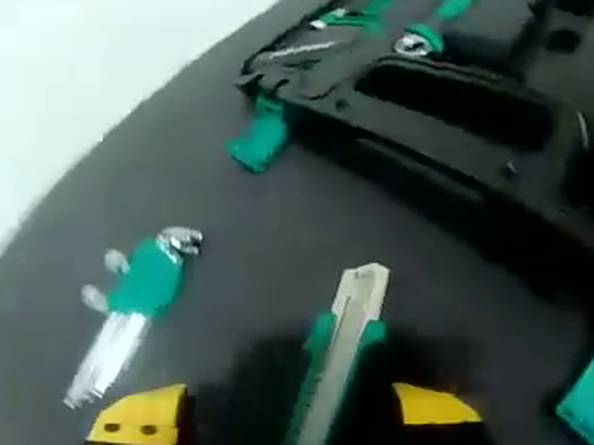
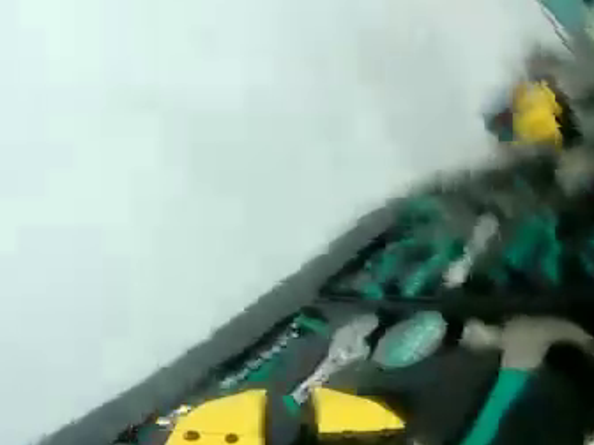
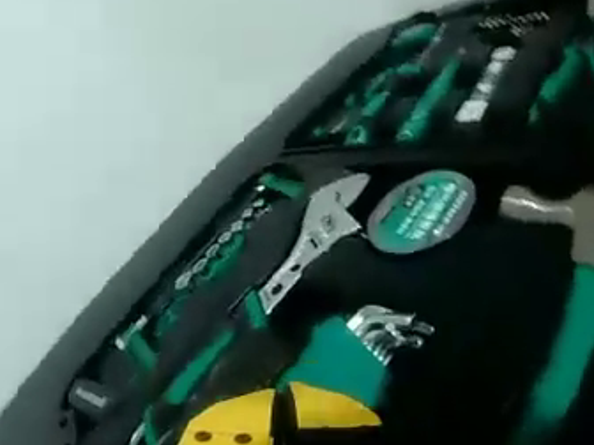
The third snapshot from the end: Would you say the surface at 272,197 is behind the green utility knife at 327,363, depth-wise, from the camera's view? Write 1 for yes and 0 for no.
1

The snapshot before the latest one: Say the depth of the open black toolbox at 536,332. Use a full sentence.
The camera is 7.2 inches from the open black toolbox at 536,332.

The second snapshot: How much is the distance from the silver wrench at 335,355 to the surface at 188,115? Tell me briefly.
~21.0 inches

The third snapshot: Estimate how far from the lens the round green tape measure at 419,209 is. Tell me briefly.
6.6 inches from the camera.

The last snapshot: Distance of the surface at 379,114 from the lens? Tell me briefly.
Roughly 11.1 inches from the viewpoint.

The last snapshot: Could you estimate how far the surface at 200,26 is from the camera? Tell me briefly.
21.0 inches.

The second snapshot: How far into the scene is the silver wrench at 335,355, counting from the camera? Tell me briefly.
Roughly 11.7 inches.

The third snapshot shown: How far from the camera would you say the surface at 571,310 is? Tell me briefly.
Its depth is about 3.6 inches.

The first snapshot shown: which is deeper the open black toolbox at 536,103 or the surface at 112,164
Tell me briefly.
Probably the surface at 112,164.

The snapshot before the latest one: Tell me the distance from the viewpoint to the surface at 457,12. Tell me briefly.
About 49.3 inches from the camera.

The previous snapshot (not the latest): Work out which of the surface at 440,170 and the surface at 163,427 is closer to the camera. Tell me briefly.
Going with the surface at 163,427.

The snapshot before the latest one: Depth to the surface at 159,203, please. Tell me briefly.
I'd estimate 24.1 inches.

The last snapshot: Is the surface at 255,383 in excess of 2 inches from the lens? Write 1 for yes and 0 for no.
1

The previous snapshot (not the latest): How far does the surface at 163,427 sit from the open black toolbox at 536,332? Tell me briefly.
Roughly 11.9 inches in a straight line.

